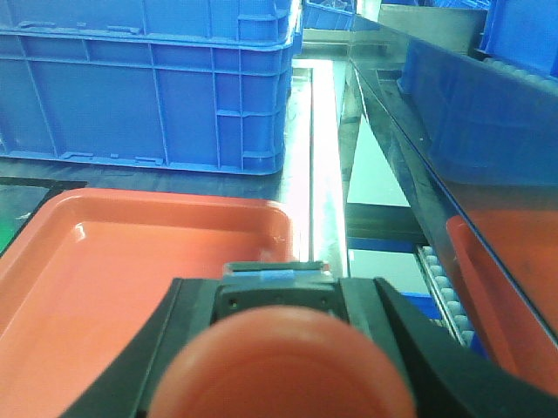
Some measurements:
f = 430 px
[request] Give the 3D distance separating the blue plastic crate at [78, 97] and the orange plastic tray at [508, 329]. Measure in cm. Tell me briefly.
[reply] 48.3cm
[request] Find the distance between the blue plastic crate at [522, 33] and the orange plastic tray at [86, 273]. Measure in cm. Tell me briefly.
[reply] Around 62.7cm, point to point.
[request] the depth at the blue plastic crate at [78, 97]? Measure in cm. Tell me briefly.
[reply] It's about 49.6cm away.
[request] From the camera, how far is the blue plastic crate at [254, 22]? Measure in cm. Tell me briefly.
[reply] It's roughly 43.0cm from the lens.
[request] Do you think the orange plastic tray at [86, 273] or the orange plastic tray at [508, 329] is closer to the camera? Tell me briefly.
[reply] The orange plastic tray at [508, 329] is closer to the camera.
